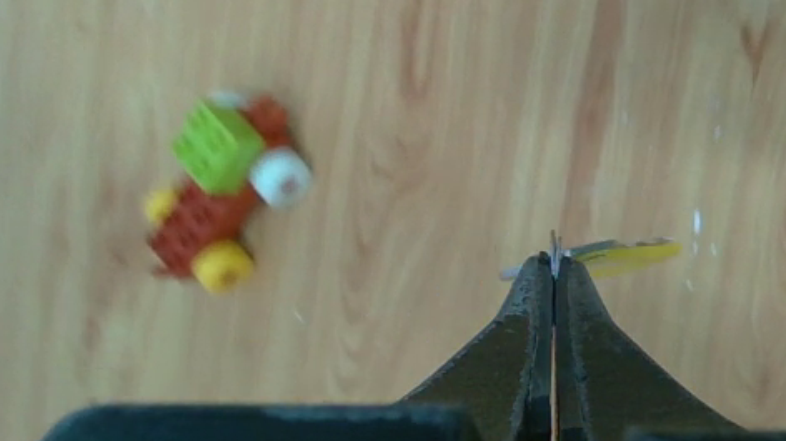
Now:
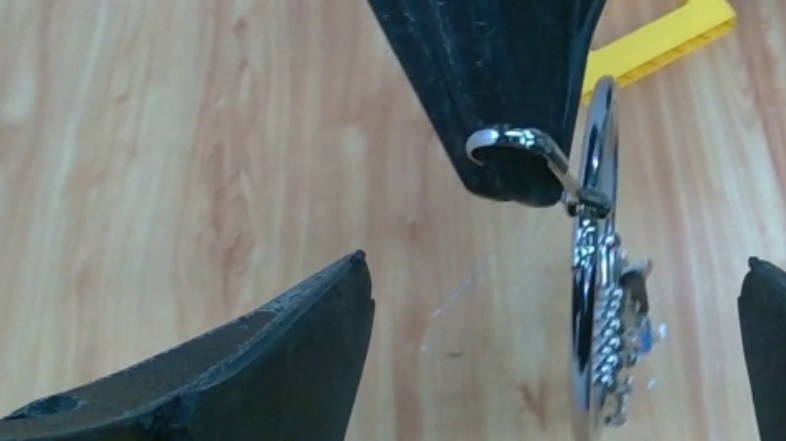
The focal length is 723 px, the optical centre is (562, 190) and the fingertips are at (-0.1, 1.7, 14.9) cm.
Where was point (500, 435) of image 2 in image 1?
[703, 72]
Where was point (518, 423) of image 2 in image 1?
[727, 65]
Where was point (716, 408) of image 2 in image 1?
out of view
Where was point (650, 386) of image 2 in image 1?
out of view
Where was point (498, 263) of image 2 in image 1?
out of view
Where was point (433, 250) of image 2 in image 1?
out of view
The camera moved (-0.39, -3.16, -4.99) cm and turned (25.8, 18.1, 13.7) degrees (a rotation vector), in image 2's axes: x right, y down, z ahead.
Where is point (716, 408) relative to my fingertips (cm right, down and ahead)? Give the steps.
Match in image 1: out of view, so can't triangulate
Depth by eye: about 33.5 cm
Right of the camera = (x - centre x) * depth / focal length = (716 - 562) * 33.5 / 723 = 7.1 cm
Down from the camera = (y - centre y) * depth / focal length = (408 - 190) * 33.5 / 723 = 10.1 cm
From the fingertips = (right, down, depth) - fingertips = (7.1, 10.1, 33.5) - (-0.1, 1.7, 14.9) = (7.2, 8.4, 18.6) cm
Would closing now pinch that exact spot? no
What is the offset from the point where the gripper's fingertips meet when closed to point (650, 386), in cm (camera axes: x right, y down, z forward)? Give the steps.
Match in image 1: out of view, so can't triangulate
Depth by eye: about 34.2 cm
Right of the camera = (x - centre x) * depth / focal length = (650 - 562) * 34.2 / 723 = 4.2 cm
Down from the camera = (y - centre y) * depth / focal length = (386 - 190) * 34.2 / 723 = 9.3 cm
From the fingertips = (right, down, depth) - fingertips = (4.2, 9.3, 34.2) - (-0.1, 1.7, 14.9) = (4.3, 7.6, 19.3) cm
Would closing now pinch that exact spot? no
